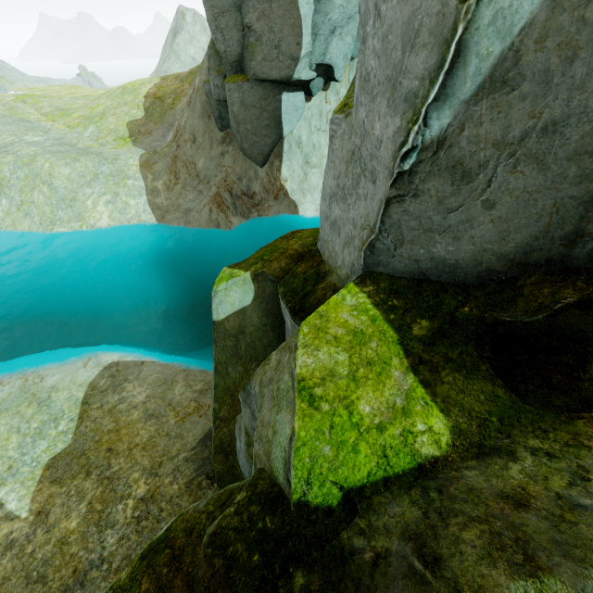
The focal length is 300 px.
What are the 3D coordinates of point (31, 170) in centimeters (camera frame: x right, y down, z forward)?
(-1999, -952, 2233)

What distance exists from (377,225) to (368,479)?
2.90 m

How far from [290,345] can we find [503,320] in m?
2.54

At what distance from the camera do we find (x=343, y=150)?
5.25 m

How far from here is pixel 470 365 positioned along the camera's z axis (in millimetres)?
3363

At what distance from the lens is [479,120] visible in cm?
271

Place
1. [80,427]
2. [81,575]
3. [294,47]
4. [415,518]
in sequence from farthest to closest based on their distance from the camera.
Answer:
[294,47]
[80,427]
[81,575]
[415,518]

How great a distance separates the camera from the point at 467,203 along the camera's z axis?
3.28 metres

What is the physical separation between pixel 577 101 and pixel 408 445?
10.7 ft

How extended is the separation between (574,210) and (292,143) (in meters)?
21.3

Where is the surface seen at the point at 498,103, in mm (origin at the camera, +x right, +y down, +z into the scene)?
(1754, -1681, 2580)

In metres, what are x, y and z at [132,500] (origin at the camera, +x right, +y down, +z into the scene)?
(-4.72, 5.87, 8.52)

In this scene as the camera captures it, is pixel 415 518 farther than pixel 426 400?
No

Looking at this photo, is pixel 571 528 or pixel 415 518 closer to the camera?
pixel 571 528

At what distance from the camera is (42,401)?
1100 cm

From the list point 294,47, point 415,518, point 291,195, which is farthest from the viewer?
point 291,195

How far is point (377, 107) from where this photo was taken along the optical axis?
3660mm

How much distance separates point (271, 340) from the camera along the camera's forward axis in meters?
7.77

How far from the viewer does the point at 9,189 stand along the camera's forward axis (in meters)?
22.1

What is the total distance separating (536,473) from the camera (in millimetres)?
2361

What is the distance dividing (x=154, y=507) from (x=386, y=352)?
8793mm

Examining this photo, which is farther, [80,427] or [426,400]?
[80,427]

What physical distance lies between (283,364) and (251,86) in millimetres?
19987
